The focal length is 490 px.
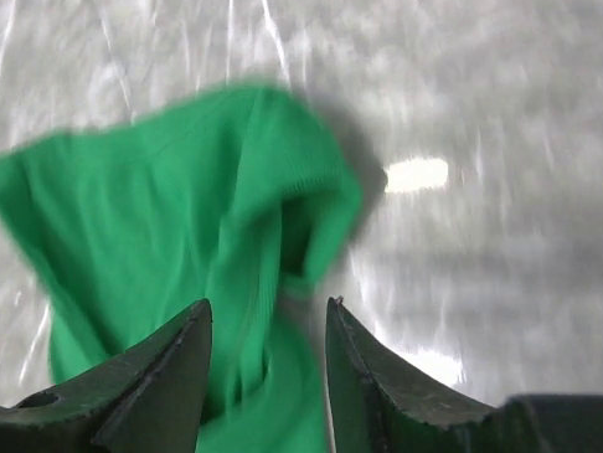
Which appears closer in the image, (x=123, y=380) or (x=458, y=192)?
(x=123, y=380)

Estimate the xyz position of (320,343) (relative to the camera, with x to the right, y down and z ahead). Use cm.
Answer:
(0.9, 5.8, 23.8)

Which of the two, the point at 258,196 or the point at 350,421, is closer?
the point at 350,421

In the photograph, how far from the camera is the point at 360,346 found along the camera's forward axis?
10.4 cm

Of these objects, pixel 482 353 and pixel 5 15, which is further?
pixel 5 15

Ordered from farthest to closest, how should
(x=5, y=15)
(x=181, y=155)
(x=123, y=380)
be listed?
(x=5, y=15)
(x=181, y=155)
(x=123, y=380)

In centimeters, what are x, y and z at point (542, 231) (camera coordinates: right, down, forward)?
(9.3, 0.2, 19.2)

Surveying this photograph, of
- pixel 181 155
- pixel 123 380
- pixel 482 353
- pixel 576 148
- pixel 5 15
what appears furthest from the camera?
pixel 5 15

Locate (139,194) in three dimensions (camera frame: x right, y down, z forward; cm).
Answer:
(-9.2, -1.8, 27.5)

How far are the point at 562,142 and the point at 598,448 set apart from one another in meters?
0.179

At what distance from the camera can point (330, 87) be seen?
8.79 inches

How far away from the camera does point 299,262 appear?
220mm

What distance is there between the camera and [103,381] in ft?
0.272

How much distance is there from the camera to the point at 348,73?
0.719 feet

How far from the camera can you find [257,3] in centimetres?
23.5

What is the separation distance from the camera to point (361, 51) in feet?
0.707

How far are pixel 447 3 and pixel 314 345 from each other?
0.161m

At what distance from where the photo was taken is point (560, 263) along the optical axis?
19.0 cm

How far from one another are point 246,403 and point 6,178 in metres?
0.199

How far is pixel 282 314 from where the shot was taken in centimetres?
23.8

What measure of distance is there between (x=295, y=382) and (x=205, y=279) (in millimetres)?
69

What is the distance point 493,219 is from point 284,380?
0.116 metres

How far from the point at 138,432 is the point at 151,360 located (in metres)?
0.019
